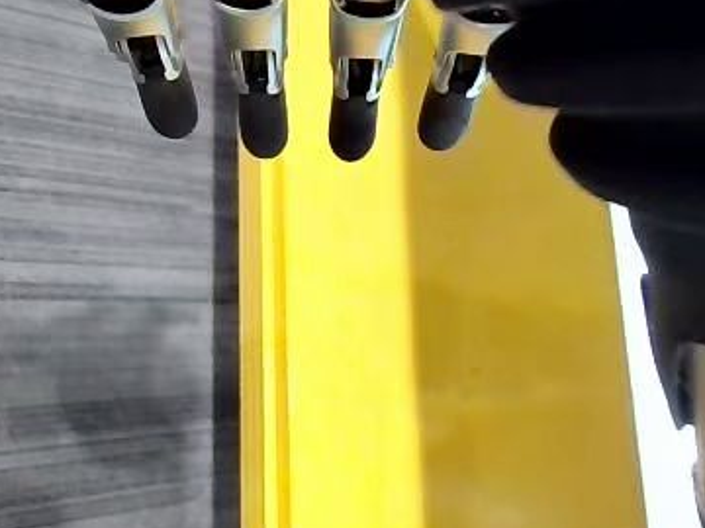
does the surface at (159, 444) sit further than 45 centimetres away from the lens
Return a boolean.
True

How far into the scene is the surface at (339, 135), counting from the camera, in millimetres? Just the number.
177

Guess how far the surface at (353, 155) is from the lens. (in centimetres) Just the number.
18.7

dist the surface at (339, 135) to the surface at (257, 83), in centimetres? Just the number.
3.1

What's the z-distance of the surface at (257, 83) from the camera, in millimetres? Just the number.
156

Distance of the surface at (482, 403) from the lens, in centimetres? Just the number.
52.0

